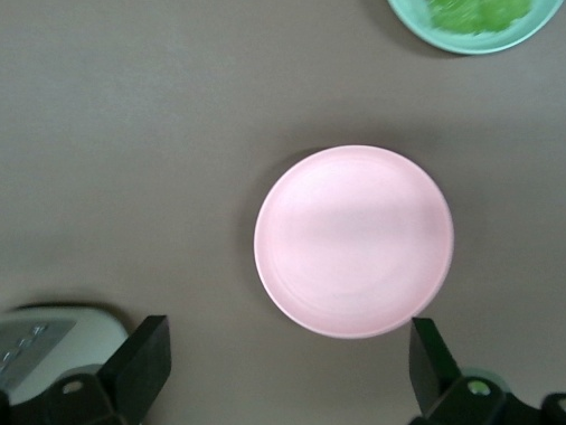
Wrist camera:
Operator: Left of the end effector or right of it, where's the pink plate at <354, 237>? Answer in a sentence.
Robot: Aligning the TCP with the pink plate at <354, 237> requires a shift to the right.
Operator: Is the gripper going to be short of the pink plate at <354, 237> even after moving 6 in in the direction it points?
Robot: Yes
